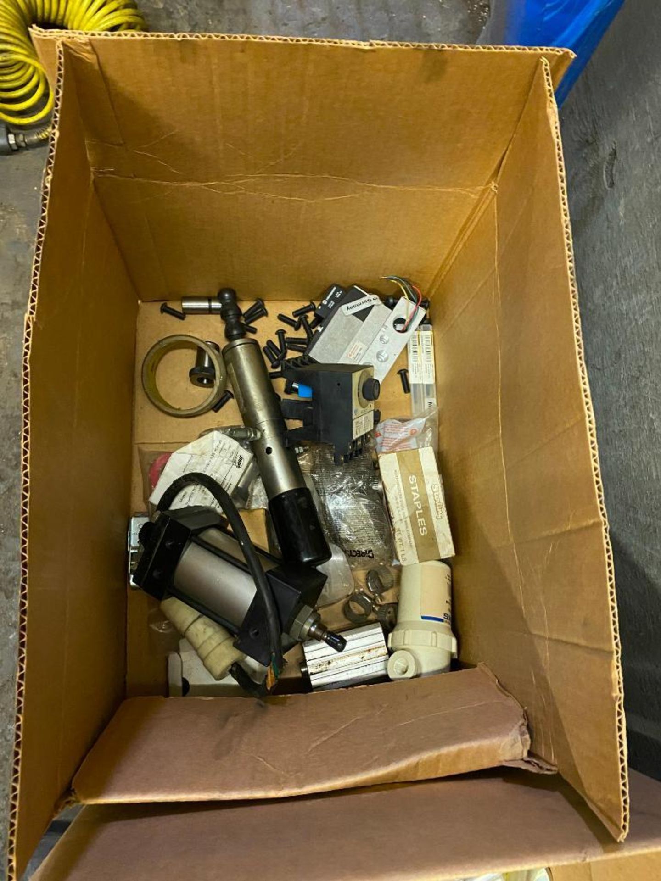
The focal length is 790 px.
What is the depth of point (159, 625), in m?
0.770
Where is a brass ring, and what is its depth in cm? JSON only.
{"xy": [159, 358], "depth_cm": 82.8}
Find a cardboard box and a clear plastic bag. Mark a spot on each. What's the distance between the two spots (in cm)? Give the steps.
Cardboard box: at (416, 506), depth: about 76.3 cm
Clear plastic bag: at (352, 506), depth: about 81.9 cm
Offset across the image: about 6.1 cm
Depth offset = 81.9 - 76.3 = 5.6 cm
Straight-line distance = sqrt(offset across the image^2 + depth offset^2) = sqrt(6.1^2 + 5.6^2) = 8.3 cm
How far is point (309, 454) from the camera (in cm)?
83.4
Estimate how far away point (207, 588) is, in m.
0.699
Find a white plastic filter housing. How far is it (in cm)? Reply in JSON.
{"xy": [423, 623], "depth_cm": 73.8}
